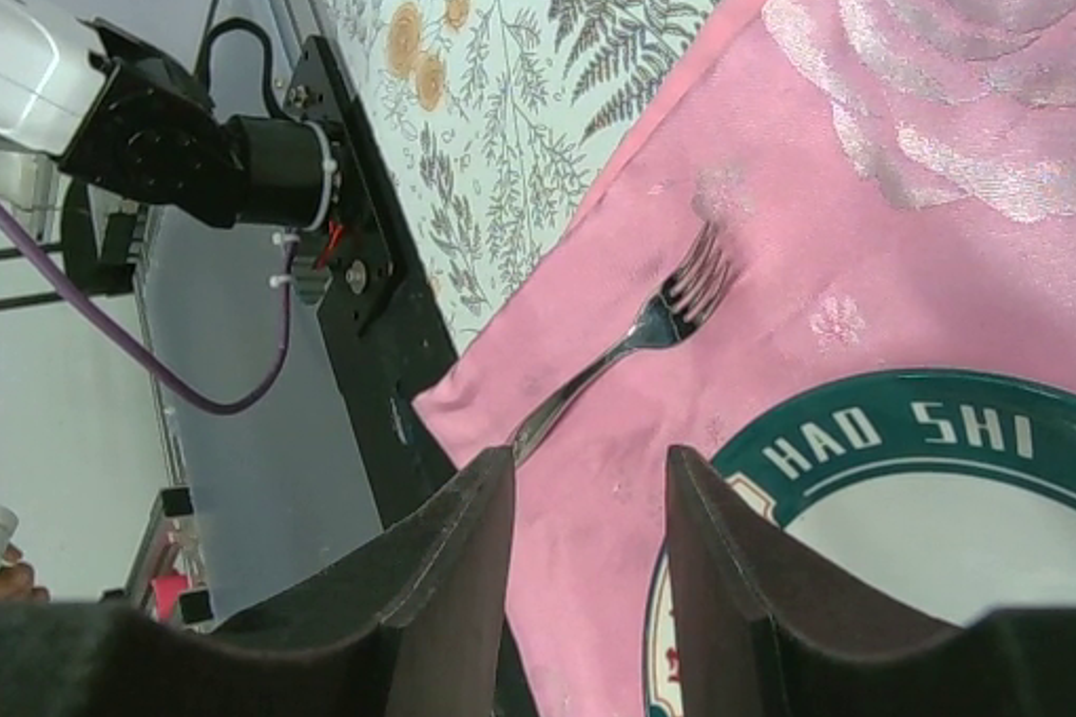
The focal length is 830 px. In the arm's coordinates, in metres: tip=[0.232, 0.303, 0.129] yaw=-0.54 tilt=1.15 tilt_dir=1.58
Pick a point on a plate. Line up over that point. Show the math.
Plate: pixel (1017, 475)
Spot straight below the gripper: (877, 438)
Offset right in the picture ≈ 0.033 m
Offset up in the picture ≈ -0.007 m
Picture right, in the arm's axes = (cos(yaw), sin(yaw)) = (cos(-0.54), sin(-0.54)) = (0.858, -0.514)
Picture up, in the arm's axes = (-sin(yaw), cos(yaw)) = (0.514, 0.858)
Move = offset right * picture right + offset up * picture up = 0.033 * (0.858, -0.514) + (-0.007) * (0.514, 0.858) = (0.025, -0.023) m
Target = tip + move = (0.232, 0.303) + (0.025, -0.023) = (0.257, 0.280) m
Distance to move = sqrt(0.025^2 + (-0.023)^2) = 0.034 m
Already lined up (within 0.02 m)? 0.034 >= 0.02, so no
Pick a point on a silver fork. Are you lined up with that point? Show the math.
Silver fork: pixel (648, 332)
Spot straight below the gripper: (877, 438)
Offset right in the picture ≈ -0.098 m
Offset up in the picture ≈ 0.032 m
Picture right, in the arm's axes = (cos(yaw), sin(yaw)) = (cos(-0.54), sin(-0.54)) = (0.858, -0.514)
Picture up, in the arm's axes = (-sin(yaw), cos(yaw)) = (0.514, 0.858)
Move = offset right * picture right + offset up * picture up = -0.098 * (0.858, -0.514) + 0.032 * (0.514, 0.858) = (-0.068, 0.078) m
Target = tip + move = (0.232, 0.303) + (-0.068, 0.078) = (0.164, 0.381) m
Distance to move = sqrt((-0.068)^2 + 0.078^2) = 0.103 m
Lined up (within 0.02 m)? 0.103 >= 0.02, so no
